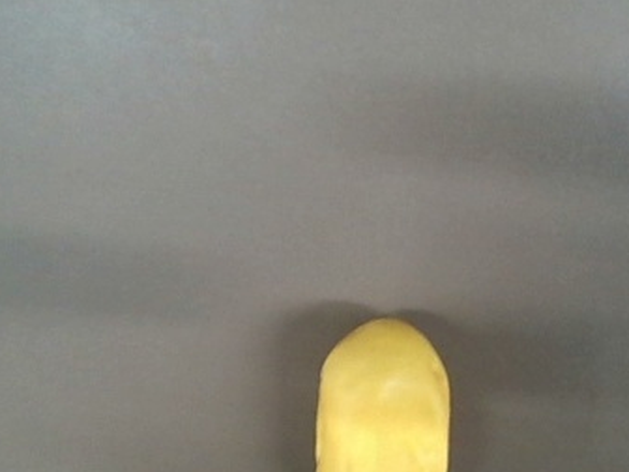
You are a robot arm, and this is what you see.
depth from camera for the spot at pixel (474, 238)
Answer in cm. Close to 28.3cm.
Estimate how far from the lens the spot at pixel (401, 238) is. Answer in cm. Somewhere near 28.5cm.
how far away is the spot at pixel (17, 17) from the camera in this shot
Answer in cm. Approximately 27.6cm.
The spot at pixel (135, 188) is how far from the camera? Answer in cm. Roughly 28.9cm from the viewpoint.
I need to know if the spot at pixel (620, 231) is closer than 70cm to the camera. Yes.
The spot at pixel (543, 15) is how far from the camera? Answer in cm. Approximately 26.1cm.
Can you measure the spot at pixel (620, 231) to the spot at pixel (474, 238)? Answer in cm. Approximately 5.8cm.
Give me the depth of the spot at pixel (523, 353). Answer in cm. The camera is 29.3cm from the spot at pixel (523, 353).
